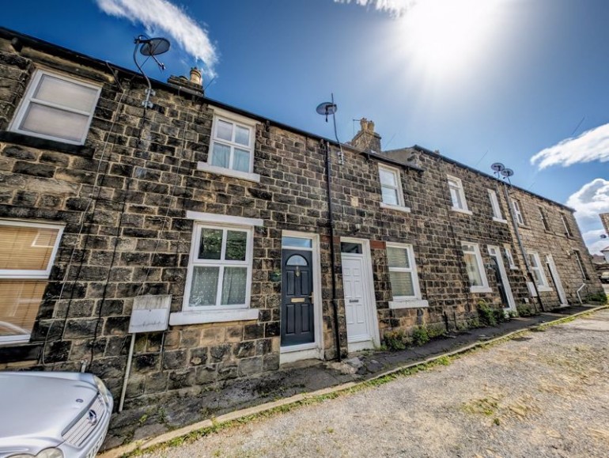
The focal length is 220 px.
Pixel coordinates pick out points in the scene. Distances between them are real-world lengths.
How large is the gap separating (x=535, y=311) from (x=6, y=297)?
1645 centimetres

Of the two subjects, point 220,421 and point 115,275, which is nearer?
point 220,421

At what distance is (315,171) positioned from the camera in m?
6.36

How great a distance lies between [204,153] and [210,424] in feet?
16.2

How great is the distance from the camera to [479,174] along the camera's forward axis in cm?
1077

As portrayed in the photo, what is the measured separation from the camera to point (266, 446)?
8.71ft

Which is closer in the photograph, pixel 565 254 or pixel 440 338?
pixel 440 338

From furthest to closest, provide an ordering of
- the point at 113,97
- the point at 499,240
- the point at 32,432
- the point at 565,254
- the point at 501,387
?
1. the point at 565,254
2. the point at 499,240
3. the point at 113,97
4. the point at 501,387
5. the point at 32,432

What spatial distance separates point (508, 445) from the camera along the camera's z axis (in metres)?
2.57

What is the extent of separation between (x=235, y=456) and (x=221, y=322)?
211cm

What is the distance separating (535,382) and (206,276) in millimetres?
6416

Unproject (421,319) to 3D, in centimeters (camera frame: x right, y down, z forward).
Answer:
(355, 275, 664)

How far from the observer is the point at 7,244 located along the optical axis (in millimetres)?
3451

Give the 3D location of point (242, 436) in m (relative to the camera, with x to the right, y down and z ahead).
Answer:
(-0.80, 2.68, 2.85)

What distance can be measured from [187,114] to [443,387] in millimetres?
7619

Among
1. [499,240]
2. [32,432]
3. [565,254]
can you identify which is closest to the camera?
[32,432]

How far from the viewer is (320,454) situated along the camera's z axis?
2.53 m

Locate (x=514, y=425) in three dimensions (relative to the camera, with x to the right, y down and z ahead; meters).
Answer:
(2.77, 2.59, 2.90)

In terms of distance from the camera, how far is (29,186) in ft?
11.9

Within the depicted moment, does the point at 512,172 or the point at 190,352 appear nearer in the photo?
the point at 190,352

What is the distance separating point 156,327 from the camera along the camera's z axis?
3.71m

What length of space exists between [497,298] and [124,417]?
1162 cm

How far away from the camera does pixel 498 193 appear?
1127 centimetres
